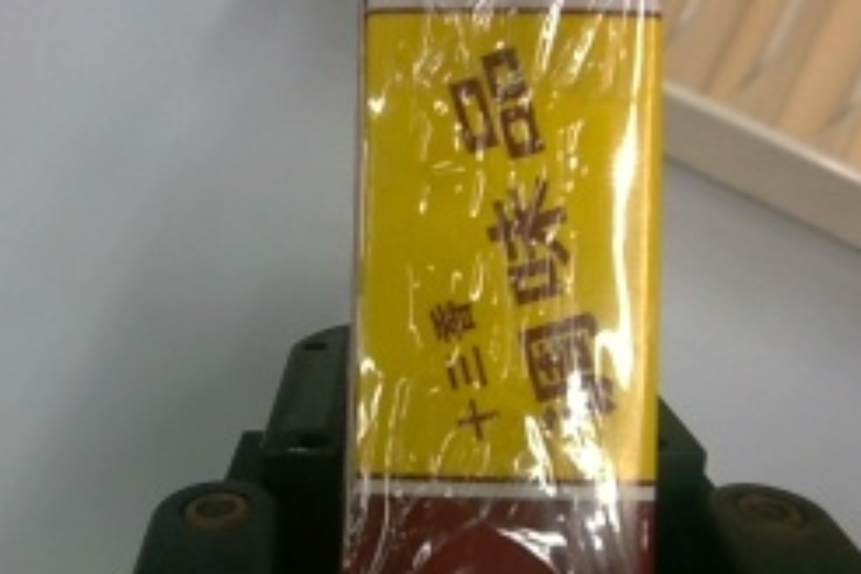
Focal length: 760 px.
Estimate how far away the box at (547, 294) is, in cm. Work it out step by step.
True span ≈ 2.9 cm
Edges: (358, 289), (656, 298)
Span in the image = √((656 − 358)² + (298 − 289)²) = 298 px
Distance = focal length × true span ÷ span in the image = 760 × 2.9 ÷ 298 = 7.4 cm
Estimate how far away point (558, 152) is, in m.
0.073
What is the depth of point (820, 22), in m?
0.247
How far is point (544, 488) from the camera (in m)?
0.074
